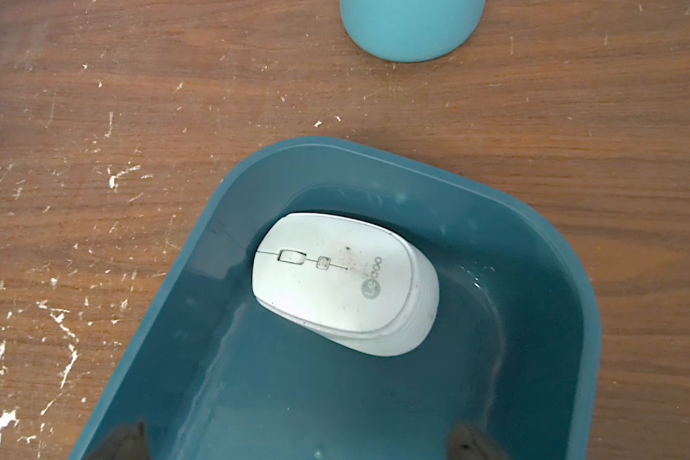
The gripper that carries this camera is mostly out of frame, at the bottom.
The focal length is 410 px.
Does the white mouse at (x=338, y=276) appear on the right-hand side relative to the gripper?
Yes.

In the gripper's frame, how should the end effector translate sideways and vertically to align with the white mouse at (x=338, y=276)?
Right by 2.3 cm and down by 2.8 cm.

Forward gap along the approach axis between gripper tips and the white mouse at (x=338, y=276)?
10.8 cm.

